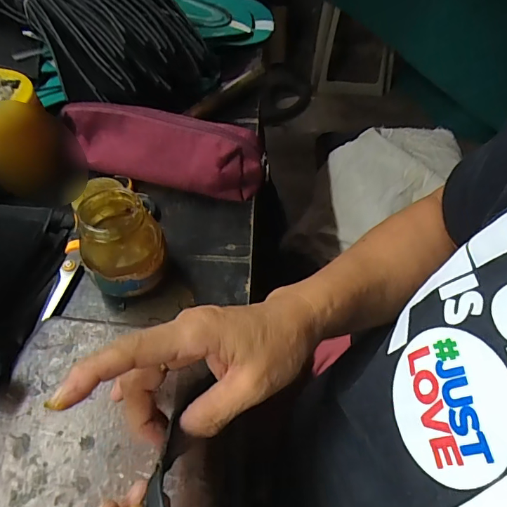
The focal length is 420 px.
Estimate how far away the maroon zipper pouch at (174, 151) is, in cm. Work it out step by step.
Opposite edges: (65, 123), (262, 163)
Physical size: about 21.3 cm
Apparent size = sqrt((262 - 65)^2 + (163 - 123)^2) = 201 px
Depth = focal length * physical size / apparent size = 420 * 21.3 / 201 = 44.5 cm
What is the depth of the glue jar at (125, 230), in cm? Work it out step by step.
Opposite edges: (128, 179), (128, 297)
Physical size: about 10.3 cm
Apparent size = 297 - 179 = 118 px
Depth = focal length * physical size / apparent size = 420 * 10.3 / 118 = 36.7 cm
